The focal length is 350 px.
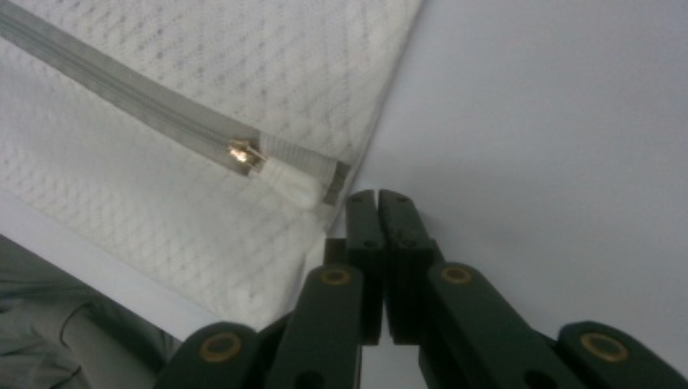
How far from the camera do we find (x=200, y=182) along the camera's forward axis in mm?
134

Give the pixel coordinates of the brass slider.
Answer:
[242, 154]

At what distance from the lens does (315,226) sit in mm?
126

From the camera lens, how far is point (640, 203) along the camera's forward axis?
0.106m

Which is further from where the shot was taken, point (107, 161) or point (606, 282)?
point (107, 161)

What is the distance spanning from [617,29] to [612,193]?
0.048 meters

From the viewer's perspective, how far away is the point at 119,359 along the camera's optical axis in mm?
265

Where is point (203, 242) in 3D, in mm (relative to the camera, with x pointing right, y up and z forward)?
(-54, -18, 136)

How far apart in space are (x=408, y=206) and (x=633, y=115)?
7.5 cm

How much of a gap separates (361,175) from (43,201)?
14.7 centimetres

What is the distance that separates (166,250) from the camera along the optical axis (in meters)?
0.141

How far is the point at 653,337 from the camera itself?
0.363 feet

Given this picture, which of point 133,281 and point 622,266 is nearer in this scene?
point 622,266

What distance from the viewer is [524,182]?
11.4cm

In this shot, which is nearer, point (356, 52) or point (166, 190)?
point (356, 52)

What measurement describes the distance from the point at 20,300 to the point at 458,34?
366 millimetres

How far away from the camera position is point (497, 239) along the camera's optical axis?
0.119 m

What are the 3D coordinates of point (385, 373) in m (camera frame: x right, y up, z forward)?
(0.017, -0.069, 0.136)
